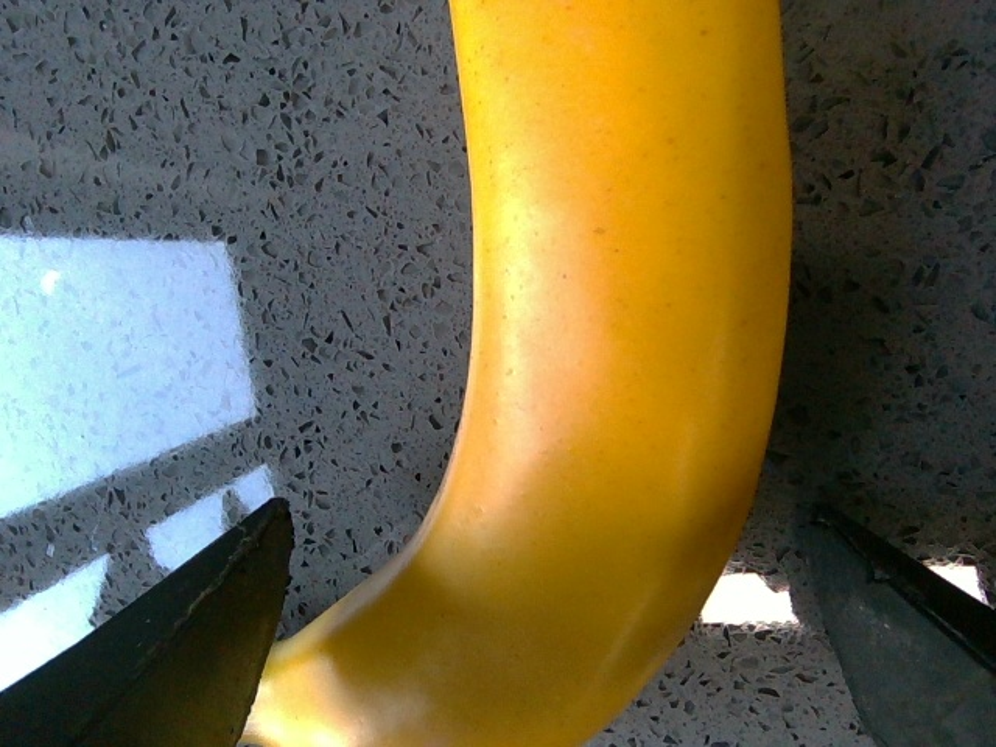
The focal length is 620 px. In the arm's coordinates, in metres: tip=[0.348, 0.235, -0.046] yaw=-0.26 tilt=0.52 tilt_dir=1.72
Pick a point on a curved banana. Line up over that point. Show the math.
Curved banana: at (627, 143)
Going straight down, the gripper lands at: (546, 519)
Offset right in the picture ≈ 0.011 m
Offset up in the picture ≈ 0.048 m
Picture right, in the arm's axes = (cos(yaw), sin(yaw)) = (cos(-0.26), sin(-0.26)) = (0.966, -0.257)
Picture up, in the arm's axes = (-sin(yaw), cos(yaw)) = (0.257, 0.966)
Move = offset right · picture right + offset up · picture up = 0.011 · (0.966, -0.257) + 0.048 · (0.257, 0.966) = (0.023, 0.044) m
Target = tip + move = (0.348, 0.235) + (0.023, 0.044) = (0.371, 0.279) m
Distance to move = √(0.023² + 0.044²) = 0.050 m
Lined up before the move (within 0.02 m)? 0.050 ≥ 0.02, so no
